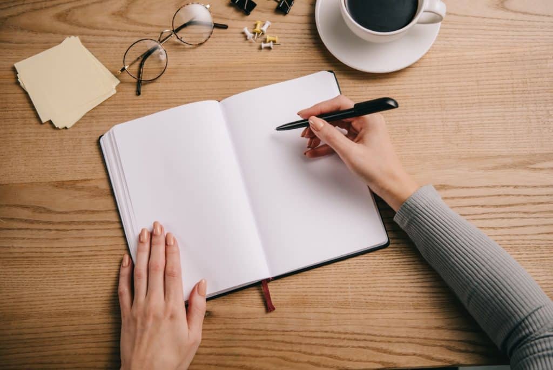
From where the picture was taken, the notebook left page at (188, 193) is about 50.9 cm away.
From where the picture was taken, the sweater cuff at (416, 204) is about 47.8 cm away.
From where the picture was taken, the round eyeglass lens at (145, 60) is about 54.3 cm away.
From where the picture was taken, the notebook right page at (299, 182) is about 51.1 cm away.
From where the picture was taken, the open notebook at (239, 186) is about 51.3 cm away.
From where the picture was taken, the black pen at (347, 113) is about 48.0 cm away.
